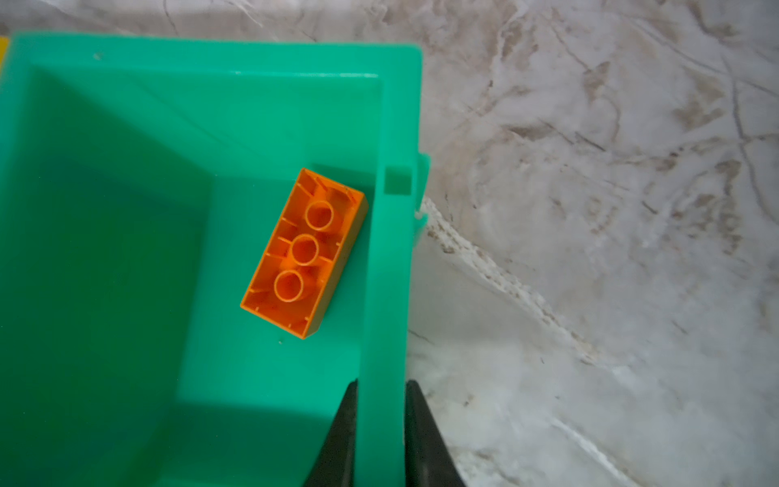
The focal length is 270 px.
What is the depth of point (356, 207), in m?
0.121
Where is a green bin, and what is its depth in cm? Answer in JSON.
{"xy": [160, 139], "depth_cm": 11.2}
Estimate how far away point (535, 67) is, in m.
0.147
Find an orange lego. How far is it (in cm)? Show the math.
Position in the image: (298, 271)
Edge pixels: (275, 324), (339, 184)
Size in pixels = sqrt((339 - 275)^2 + (324 - 184)^2) = 154 px
Real size ≈ 6.3 cm
Distance = focal length * real size / size in pixels = 270 * 6.3 / 154 = 11.0 cm
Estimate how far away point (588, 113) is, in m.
0.143
